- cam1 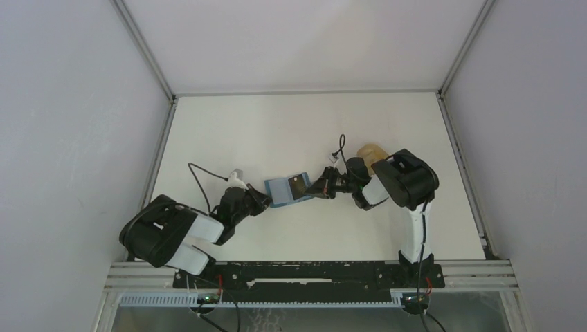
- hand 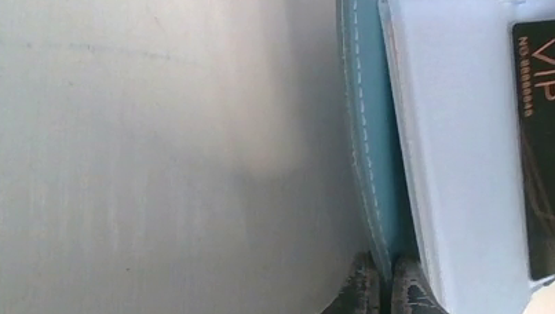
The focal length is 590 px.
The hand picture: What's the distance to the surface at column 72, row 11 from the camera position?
Roughly 11.1 cm.
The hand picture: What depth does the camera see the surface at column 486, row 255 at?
Roughly 15.3 cm.
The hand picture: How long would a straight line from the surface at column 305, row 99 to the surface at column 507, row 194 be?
Roughly 6.8 cm.
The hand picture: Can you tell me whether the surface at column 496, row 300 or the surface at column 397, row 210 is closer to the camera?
The surface at column 397, row 210.
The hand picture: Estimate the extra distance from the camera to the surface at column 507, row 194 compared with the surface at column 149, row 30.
Roughly 4.3 cm.
